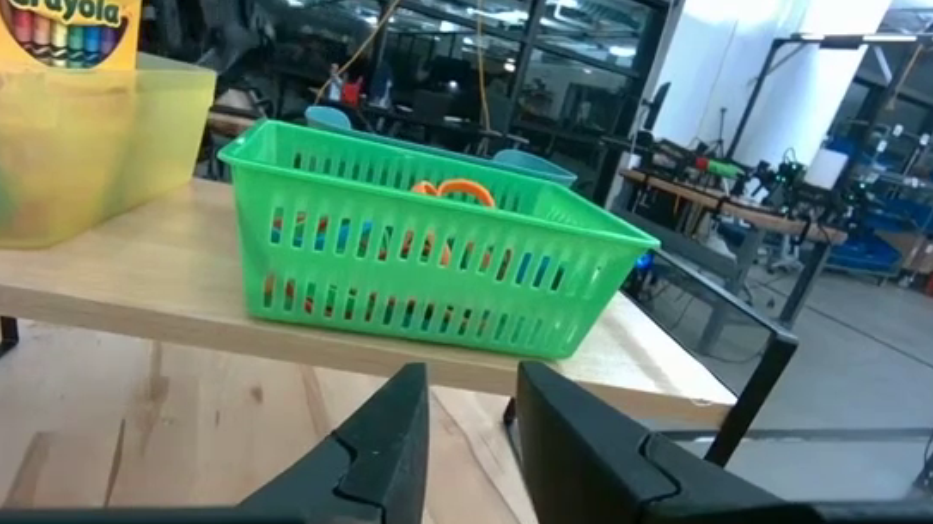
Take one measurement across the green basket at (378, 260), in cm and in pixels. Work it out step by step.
True size ≈ 13.5 cm
Opposite edges: (237, 213), (617, 287)
Size in the image = √((617 - 237)² + (287 - 213)²) = 387 px
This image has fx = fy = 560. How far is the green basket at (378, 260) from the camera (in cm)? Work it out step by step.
Depth = focal length × true size / size in the image = 560 × 13.5 / 387 = 19.5 cm
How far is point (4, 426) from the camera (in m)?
0.32
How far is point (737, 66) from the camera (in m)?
3.78
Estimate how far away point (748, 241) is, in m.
2.78
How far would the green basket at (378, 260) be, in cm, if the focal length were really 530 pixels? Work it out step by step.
Depth = focal length × true size / size in the image = 530 × 13.5 / 387 = 18.5 cm
